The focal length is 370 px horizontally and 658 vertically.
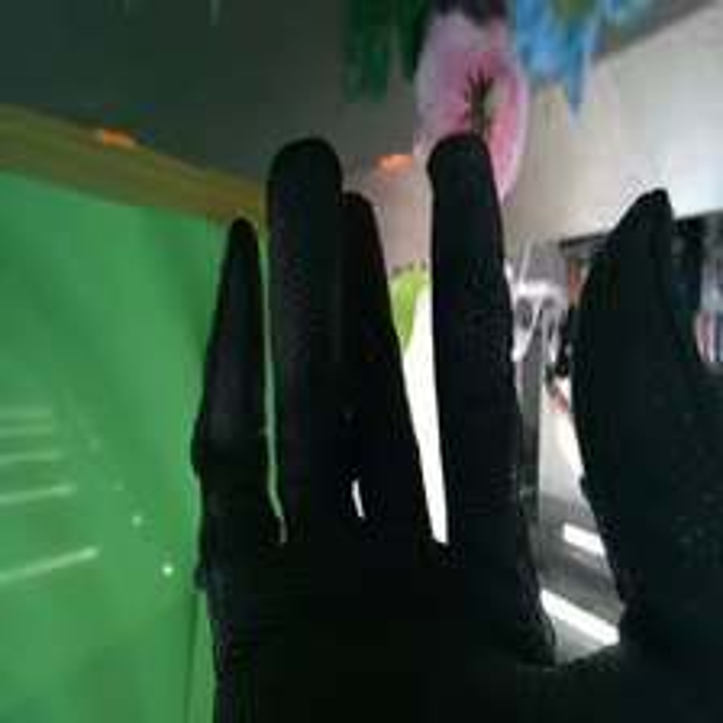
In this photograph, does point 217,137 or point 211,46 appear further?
point 217,137

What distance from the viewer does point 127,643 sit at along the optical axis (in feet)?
3.504

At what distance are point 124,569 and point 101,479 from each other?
165mm

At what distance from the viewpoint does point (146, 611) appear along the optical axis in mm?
1105

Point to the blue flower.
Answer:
(556, 46)

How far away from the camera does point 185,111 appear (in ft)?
0.746

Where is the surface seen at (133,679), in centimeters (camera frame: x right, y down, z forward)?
(-69.4, 54.1, 108.4)

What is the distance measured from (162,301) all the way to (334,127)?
1071 mm

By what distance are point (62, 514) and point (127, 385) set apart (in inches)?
9.33

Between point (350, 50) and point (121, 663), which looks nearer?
point (350, 50)

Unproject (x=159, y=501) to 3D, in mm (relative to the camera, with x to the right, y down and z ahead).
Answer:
(-638, 249, 1125)

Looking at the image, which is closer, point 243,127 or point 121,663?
point 243,127

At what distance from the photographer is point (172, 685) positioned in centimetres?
117.2

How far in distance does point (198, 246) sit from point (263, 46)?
1.158 meters

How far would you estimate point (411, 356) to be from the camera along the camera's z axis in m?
2.830

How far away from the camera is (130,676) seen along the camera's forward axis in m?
1.076

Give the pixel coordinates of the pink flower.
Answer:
(505, 121)

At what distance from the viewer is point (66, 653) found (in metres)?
0.960

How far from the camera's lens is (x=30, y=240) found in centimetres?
89.0
